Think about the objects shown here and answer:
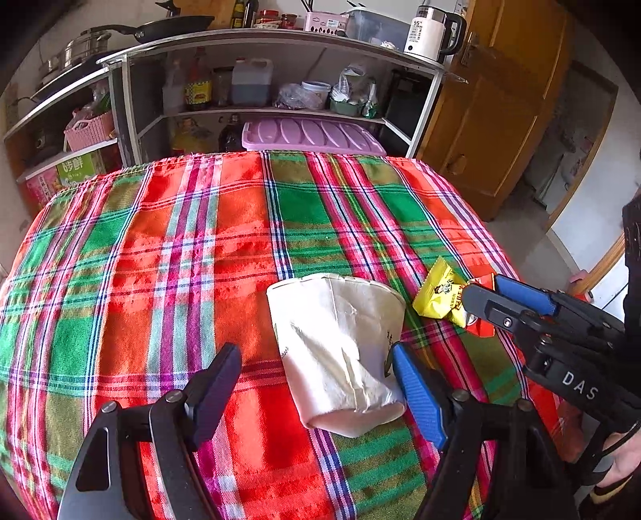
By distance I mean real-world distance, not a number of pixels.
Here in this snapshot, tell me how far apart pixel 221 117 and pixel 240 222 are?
3.313 feet

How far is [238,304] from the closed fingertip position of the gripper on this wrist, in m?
0.052

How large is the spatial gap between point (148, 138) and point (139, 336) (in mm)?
968

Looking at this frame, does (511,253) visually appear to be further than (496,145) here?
Yes

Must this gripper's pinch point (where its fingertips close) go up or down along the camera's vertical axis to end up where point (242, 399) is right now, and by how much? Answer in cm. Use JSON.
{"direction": "down", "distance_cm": 2.6}

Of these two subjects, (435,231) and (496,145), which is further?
(496,145)

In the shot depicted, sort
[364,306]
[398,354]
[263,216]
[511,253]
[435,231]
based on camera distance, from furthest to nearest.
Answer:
1. [511,253]
2. [435,231]
3. [263,216]
4. [364,306]
5. [398,354]

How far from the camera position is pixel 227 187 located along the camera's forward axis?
0.204 metres

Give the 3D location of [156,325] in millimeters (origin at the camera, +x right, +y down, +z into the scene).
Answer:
(-97, 28, 123)

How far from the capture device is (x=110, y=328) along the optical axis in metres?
0.114

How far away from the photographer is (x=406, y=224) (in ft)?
0.737

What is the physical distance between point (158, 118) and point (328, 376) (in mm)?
1108

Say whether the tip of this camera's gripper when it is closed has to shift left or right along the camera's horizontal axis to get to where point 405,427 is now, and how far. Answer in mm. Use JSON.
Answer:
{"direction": "right", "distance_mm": 49}

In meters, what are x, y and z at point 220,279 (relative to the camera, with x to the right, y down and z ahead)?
(-0.062, 0.000, 0.150)

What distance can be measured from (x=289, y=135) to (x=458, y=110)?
0.730 meters

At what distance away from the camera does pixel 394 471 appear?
0.316 ft

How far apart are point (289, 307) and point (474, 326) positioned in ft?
0.401

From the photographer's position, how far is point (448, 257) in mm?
205

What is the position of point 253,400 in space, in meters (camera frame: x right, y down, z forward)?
(-0.032, 0.061, 0.111)

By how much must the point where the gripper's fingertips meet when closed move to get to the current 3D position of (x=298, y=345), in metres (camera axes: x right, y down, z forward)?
(-0.009, -0.004, -0.020)

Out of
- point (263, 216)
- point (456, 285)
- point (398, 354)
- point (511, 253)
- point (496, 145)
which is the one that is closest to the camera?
point (398, 354)

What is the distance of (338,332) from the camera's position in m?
0.112

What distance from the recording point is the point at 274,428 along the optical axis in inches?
4.10

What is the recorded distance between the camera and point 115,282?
132 millimetres

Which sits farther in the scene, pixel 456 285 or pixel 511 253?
pixel 511 253

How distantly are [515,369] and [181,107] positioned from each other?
1205 millimetres

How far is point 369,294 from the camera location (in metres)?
0.134
